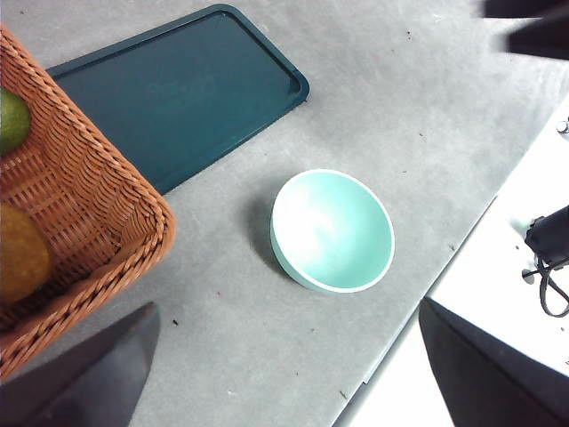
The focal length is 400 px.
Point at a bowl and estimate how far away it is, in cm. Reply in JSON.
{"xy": [332, 240], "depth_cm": 42.5}
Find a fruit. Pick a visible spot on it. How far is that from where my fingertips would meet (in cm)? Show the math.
Where the fingertips would meet: at (294, 311), depth ≈ 12.3 cm
Fruit: at (27, 260), depth ≈ 27.3 cm
Forward = object depth − fingertip depth = 27.3 − 12.3 = 15.0 cm
Right of the fingertips ≈ -17.9 cm
Down from the fingertips ≈ 0.1 cm
Distance = √(forward² + right² + down²) = √(15.0² + (-17.9)² + 0.1²) = 23.4 cm
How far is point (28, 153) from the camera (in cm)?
34.0
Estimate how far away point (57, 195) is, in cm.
33.7
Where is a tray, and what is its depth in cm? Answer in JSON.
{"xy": [180, 92], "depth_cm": 43.2}
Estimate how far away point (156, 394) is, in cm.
30.9
